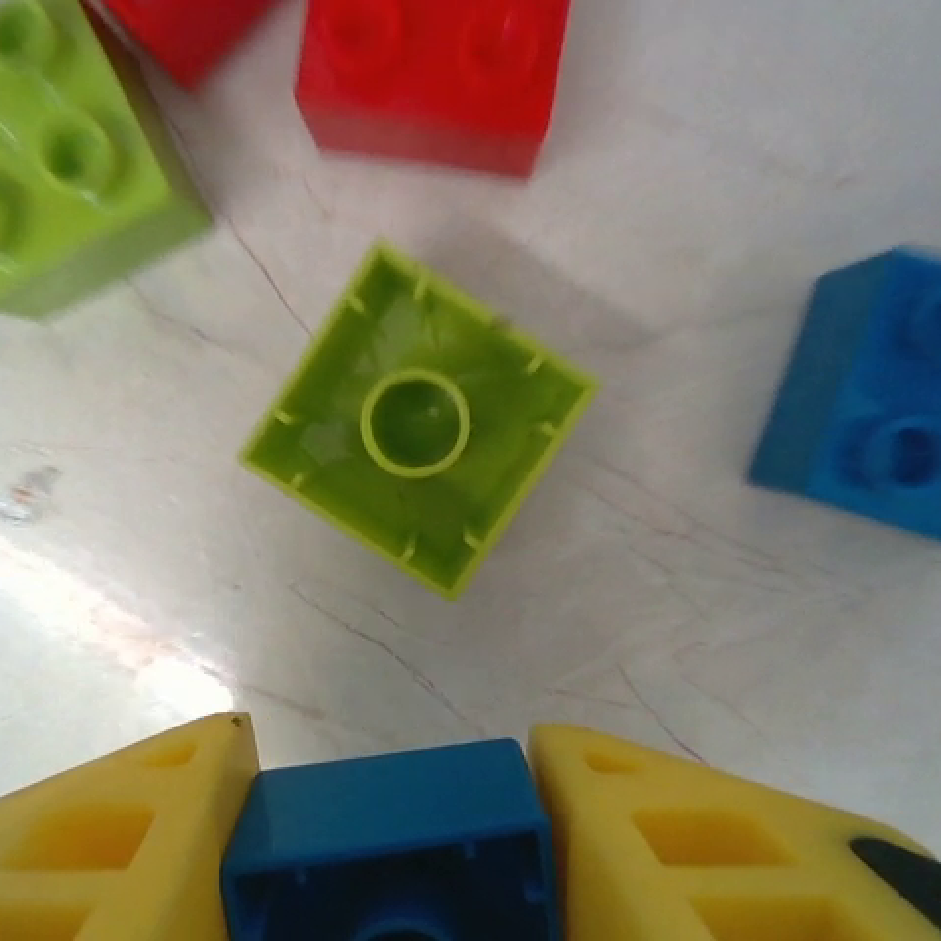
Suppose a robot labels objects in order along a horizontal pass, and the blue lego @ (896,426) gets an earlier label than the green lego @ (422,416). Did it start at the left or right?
Right
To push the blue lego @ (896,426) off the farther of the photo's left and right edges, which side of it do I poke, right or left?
Right
